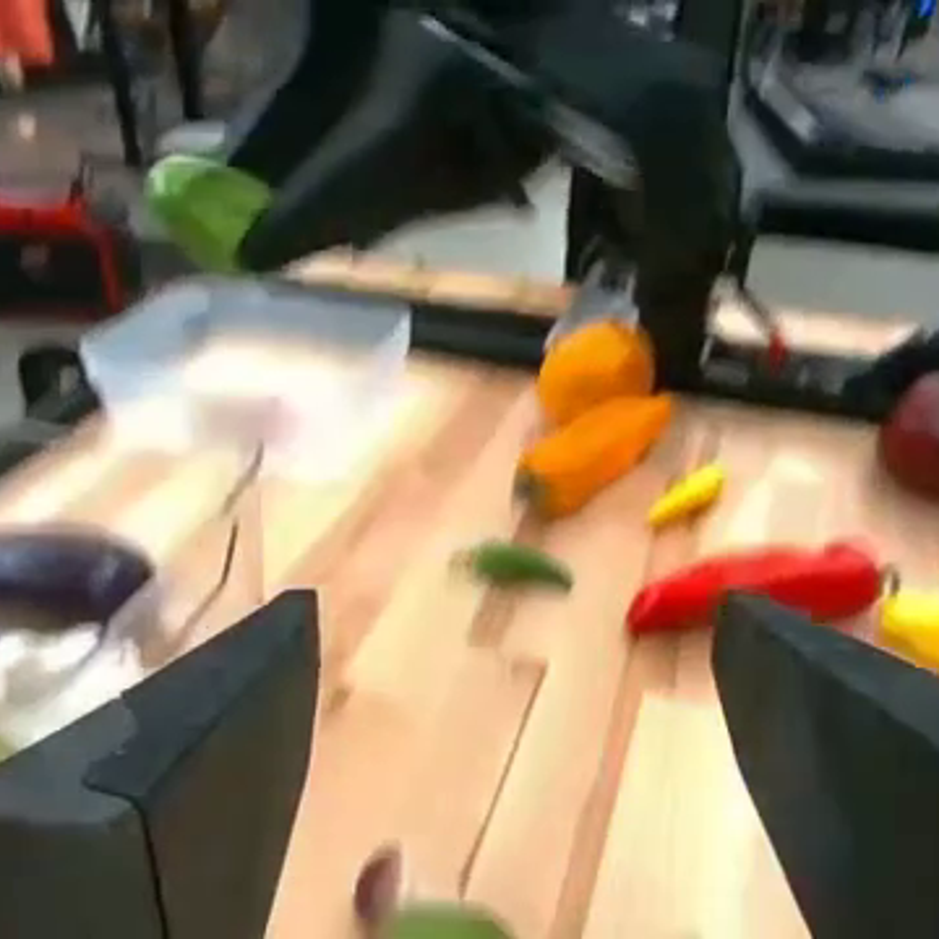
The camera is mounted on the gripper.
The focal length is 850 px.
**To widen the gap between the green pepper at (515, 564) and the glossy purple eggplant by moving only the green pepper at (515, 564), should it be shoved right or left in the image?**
right

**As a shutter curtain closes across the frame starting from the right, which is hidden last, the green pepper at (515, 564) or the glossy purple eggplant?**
the glossy purple eggplant

